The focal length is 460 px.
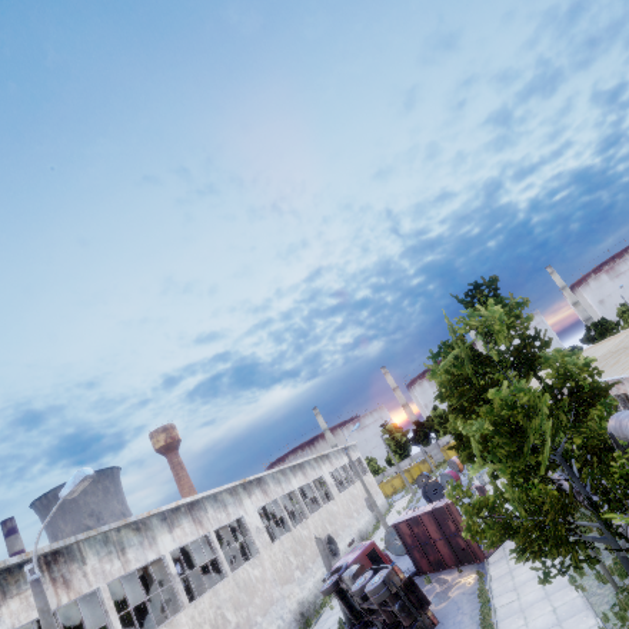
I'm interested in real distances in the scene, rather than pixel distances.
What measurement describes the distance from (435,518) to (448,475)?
2343 centimetres

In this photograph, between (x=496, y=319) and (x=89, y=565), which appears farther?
(x=89, y=565)

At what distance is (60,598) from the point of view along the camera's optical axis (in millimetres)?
17007

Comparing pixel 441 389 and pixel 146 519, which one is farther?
pixel 146 519

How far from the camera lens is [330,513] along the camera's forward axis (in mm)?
42569

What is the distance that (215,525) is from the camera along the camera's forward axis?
88.2 feet

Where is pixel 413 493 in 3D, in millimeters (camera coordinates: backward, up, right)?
(-58031, -23571, 13214)

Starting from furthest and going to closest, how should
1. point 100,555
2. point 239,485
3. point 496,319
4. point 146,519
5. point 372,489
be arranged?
1. point 372,489
2. point 239,485
3. point 146,519
4. point 100,555
5. point 496,319

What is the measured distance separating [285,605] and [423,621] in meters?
13.5

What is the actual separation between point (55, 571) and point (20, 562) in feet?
4.51

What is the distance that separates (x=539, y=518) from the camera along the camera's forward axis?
9.33m

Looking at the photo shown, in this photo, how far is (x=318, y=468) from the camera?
4651 cm

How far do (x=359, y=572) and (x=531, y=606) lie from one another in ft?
27.1

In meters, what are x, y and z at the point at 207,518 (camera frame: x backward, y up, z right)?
(-26.71, -11.82, -5.95)

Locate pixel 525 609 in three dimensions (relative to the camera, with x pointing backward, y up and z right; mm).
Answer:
(-15023, -10299, 7372)

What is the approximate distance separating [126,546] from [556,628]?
17.3m

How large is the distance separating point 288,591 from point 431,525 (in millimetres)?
11558

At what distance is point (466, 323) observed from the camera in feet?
33.8

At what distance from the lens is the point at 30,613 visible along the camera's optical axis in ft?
52.1

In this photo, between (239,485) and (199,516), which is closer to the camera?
(199,516)

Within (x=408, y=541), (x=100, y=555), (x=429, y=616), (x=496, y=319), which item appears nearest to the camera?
(x=496, y=319)

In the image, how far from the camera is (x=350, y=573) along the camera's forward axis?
2101 cm

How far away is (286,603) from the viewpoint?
2835 cm
